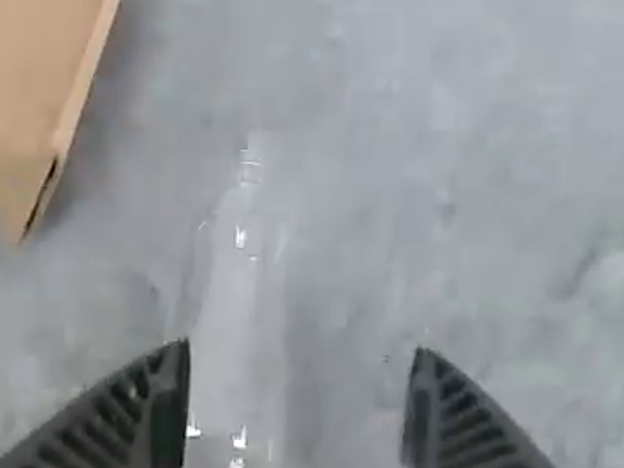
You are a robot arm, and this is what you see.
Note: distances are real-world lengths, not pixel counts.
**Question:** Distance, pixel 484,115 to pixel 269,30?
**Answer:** About 10.8 cm

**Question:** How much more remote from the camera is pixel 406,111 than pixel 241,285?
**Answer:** About 7.1 cm

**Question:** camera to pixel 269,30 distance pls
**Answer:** About 33.7 cm

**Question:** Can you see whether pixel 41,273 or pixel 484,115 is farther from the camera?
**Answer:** Pixel 484,115

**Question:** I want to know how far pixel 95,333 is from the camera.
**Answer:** About 25.0 cm

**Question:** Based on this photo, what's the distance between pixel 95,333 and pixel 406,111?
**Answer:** About 17.2 cm

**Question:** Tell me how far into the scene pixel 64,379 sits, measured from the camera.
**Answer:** About 24.0 cm

